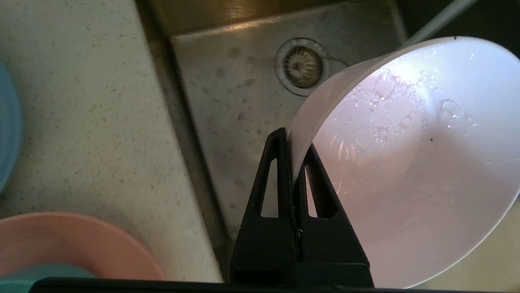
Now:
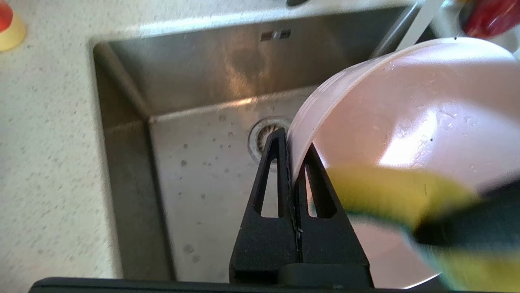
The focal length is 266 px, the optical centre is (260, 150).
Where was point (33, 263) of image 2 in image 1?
[119, 191]
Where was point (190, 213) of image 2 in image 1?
[221, 139]
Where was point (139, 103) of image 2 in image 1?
[161, 20]
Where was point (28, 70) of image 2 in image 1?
out of view
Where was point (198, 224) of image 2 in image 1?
[229, 150]
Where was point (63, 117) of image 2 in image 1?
[110, 42]
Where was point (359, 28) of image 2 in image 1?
out of view
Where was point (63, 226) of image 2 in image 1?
[137, 157]
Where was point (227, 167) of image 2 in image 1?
[254, 93]
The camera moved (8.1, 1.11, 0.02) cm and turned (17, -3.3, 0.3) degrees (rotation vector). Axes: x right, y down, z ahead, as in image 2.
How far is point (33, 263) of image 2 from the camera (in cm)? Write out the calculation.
Match in image 1: (119, 191)
Lens distortion: small
Without the rotation = (119, 191) rotated by (-17, 3.3, -0.3) degrees = (126, 277)
Parallax in x = 126 - 33 = 93 px
Pixels from centre = 126 - 260 = -134 px
Depth = (focal length * move right - pixels from centre * move ahead) / parallax = (266 * 8.1 - (-134) * 0.02) / 93 = (2154.6 - (-2.68)) / 93 = 2157.28 / 93 = 23.2 cm
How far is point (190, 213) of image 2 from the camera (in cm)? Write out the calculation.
Match in image 1: (221, 139)
Lens distortion: small
Without the rotation = (221, 139) rotated by (-17, 3.3, -0.3) degrees = (236, 219)
Parallax in x = 236 - 190 = 46 px
Pixels from centre = 236 - 260 = -24 px
Depth = (focal length * move right - pixels from centre * move ahead) / parallax = (266 * 8.1 - (-24) * 0.02) / 46 = (2154.6 - (-0.48)) / 46 = 2155.08 / 46 = 46.8 cm
